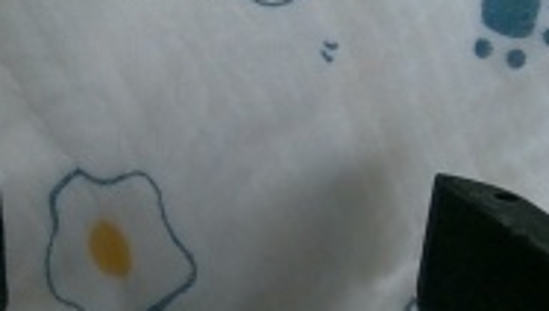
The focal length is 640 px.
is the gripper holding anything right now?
no, nothing that can be seen
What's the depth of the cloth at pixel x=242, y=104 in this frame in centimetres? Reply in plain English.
Maybe 11.5 centimetres.
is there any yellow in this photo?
yes, a small patch
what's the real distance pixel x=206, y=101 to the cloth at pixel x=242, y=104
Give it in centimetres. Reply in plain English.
Roughly 0.6 centimetres.
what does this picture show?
a close-up of pale fabric printed with a fried egg shape and a blue paw print, with a dark gripper finger at the lower right.
